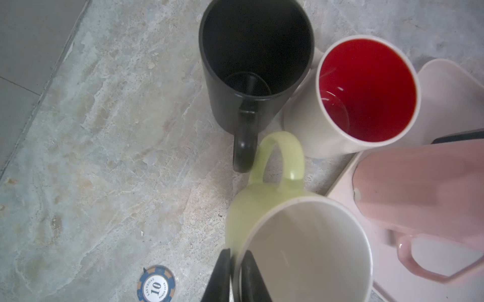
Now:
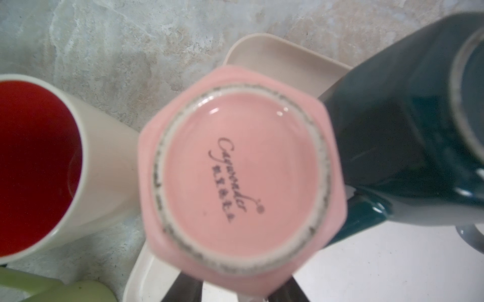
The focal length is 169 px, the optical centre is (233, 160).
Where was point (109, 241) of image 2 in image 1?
hidden
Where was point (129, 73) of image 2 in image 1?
hidden
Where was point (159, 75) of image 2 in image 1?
hidden
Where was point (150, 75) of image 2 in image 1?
hidden
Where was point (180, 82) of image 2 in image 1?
hidden
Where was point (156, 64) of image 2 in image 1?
hidden
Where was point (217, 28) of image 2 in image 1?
[406, 44]
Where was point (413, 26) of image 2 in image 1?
out of view
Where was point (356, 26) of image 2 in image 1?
out of view
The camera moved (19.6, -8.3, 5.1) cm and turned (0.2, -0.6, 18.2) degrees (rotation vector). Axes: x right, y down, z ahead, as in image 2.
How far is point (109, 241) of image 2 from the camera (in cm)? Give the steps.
Match in image 1: hidden, so can't triangulate
Depth by eye ≈ 15.3 cm
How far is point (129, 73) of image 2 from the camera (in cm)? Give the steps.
Match in image 1: hidden, so can't triangulate
Depth by eye ≈ 17.1 cm
